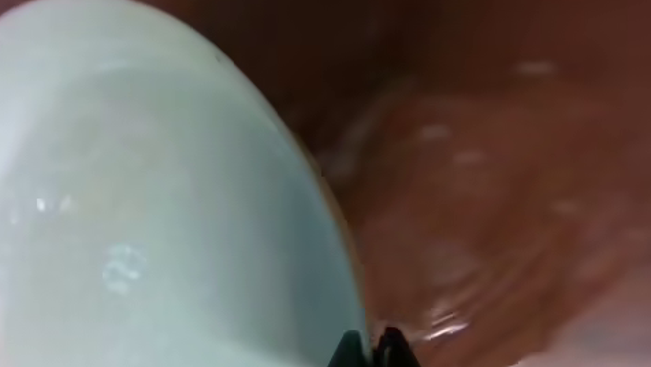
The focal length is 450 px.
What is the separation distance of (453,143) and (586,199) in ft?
0.22

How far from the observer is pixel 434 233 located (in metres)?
0.23

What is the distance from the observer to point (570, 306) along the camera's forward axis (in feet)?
0.66

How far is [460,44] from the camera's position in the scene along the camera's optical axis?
0.715 feet

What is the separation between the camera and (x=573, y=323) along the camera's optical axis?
20.1 centimetres

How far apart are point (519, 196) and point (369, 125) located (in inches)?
3.32

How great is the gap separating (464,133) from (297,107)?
0.09m

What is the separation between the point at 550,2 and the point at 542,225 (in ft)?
0.34

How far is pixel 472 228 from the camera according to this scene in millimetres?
218

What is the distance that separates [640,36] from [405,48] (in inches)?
4.20

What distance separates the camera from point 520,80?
20.7 cm

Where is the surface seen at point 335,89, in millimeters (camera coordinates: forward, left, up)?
(244, -6, 51)

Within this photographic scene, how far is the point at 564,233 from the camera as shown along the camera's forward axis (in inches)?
7.92

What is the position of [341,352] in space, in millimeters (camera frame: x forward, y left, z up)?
(80, -3, -31)

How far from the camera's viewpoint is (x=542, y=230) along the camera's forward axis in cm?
20.5

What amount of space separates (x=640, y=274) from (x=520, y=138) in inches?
3.26

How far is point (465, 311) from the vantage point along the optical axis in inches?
8.67

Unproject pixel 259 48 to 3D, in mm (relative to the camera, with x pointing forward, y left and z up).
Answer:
(262, 37, 77)
